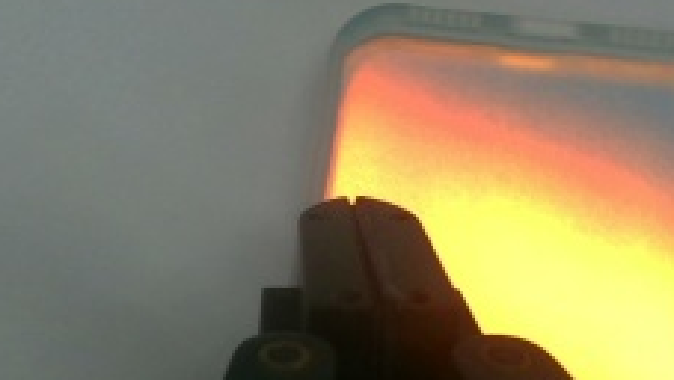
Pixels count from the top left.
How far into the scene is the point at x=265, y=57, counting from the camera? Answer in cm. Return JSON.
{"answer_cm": 12.9}

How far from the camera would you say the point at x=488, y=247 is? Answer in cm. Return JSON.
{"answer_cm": 11.8}

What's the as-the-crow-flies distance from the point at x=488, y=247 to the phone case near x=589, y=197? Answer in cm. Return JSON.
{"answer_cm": 2.1}

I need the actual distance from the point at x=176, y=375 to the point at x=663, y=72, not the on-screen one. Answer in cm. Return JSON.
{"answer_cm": 10.6}

